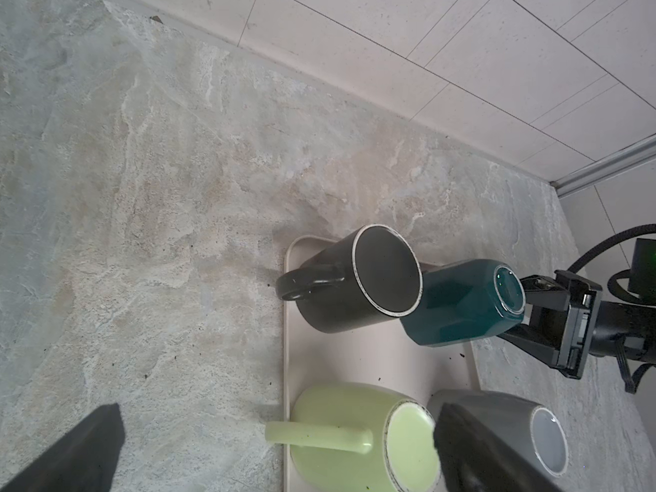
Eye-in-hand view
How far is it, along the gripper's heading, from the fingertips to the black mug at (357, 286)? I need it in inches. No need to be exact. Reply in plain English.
6 inches forward.
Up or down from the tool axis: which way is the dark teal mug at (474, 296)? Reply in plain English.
To aim directly at the dark teal mug at (474, 296), the end effector must shift, in its own frame, down.
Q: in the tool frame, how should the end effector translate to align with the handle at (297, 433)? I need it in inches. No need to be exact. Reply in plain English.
Needs 1 inch right and 6 inches down to point at the handle at (297, 433).
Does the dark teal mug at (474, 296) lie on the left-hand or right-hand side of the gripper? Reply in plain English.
Looks like right.
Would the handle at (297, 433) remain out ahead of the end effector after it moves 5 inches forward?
No.
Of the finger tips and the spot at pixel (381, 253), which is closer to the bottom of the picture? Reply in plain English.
The finger tips are nearer the bottom of the picture than the spot at pixel (381, 253).
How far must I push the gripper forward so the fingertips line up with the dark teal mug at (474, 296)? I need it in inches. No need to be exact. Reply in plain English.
9 inches from the fingertips.
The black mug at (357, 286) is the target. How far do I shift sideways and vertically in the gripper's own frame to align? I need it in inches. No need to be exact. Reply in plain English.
To line the gripper up with the black mug at (357, 286) in its own frame, it should move 3 inches right and 3 inches down.
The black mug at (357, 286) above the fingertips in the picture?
Yes.
